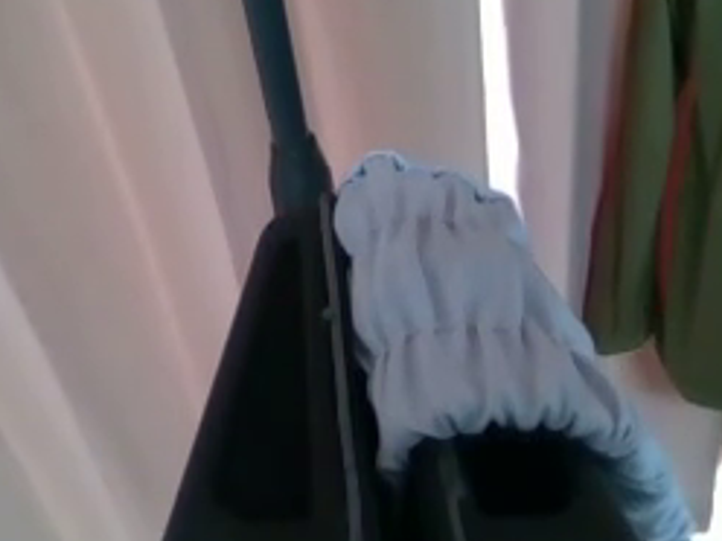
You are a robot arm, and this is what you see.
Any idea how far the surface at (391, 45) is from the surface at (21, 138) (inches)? Straight-line distance, the surface at (391, 45) to the surface at (21, 138): 11.1 inches.
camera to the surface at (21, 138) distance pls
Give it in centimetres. Measured from the camera, the surface at (21, 138) is 68.7 centimetres away.
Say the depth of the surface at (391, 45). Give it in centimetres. From the lens, the surface at (391, 45) is about 70.0 centimetres away.
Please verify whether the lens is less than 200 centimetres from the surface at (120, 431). yes
